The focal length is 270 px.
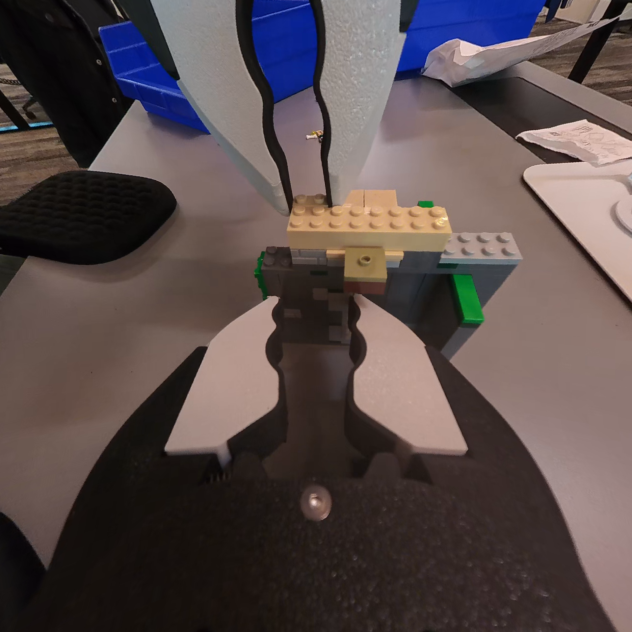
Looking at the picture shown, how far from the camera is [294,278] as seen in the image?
0.131 m

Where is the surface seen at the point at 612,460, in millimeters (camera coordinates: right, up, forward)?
(154, -75, 138)

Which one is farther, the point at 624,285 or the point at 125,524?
the point at 624,285

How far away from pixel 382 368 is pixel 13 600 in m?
0.181

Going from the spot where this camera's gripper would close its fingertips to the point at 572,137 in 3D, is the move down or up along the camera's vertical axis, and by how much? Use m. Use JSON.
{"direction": "up", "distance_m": 0.210}

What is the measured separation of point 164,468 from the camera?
0.058 meters

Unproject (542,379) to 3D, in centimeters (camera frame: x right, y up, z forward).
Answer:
(13.9, -3.9, 16.3)

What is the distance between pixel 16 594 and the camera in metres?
0.112

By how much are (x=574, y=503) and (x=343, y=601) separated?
0.158 meters

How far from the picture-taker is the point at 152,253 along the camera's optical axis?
252 millimetres

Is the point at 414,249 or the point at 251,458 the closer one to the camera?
the point at 251,458

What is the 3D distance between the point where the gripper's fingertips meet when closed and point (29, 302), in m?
0.255

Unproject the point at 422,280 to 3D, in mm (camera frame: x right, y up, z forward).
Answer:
(51, 17, 127)

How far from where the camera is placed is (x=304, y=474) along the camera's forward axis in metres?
0.142

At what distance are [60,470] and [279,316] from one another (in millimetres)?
158

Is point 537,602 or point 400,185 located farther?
point 400,185

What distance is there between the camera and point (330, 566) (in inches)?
1.65

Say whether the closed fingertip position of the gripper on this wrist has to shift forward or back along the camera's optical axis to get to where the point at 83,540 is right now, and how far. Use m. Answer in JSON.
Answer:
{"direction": "back", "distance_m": 0.096}

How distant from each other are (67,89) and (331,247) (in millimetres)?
1368

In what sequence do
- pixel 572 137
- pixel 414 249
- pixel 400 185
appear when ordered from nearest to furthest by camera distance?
pixel 414 249 → pixel 400 185 → pixel 572 137

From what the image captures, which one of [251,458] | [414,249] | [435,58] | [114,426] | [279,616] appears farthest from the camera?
[435,58]

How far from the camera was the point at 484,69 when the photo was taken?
38.7cm

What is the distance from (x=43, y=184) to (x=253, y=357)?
0.393m

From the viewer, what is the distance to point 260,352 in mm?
90

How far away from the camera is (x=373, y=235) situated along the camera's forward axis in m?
0.105

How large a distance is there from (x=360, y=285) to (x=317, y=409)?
9.1 centimetres

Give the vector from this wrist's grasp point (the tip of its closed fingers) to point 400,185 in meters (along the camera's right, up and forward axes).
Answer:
(0.094, 0.136, 0.150)
